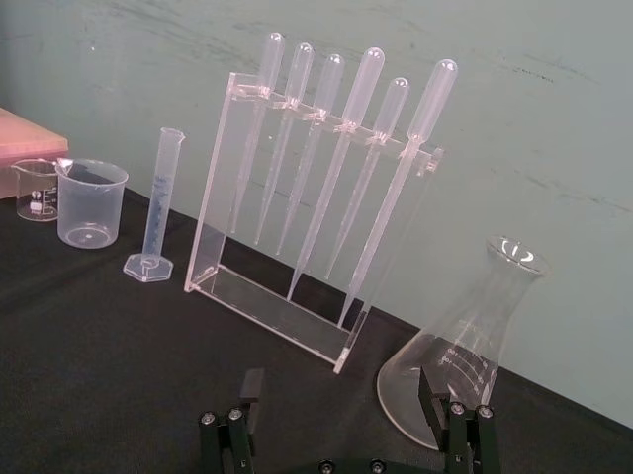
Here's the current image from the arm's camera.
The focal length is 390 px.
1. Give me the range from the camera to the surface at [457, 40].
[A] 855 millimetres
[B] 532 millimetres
B
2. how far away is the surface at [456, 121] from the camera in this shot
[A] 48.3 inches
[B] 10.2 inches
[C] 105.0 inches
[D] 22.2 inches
D
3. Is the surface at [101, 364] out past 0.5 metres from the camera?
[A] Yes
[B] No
B
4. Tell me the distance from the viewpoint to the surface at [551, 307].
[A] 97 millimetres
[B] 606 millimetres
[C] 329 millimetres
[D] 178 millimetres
B
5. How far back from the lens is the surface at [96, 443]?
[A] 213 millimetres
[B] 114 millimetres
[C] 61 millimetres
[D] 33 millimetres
A
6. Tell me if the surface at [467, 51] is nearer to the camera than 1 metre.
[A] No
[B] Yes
B
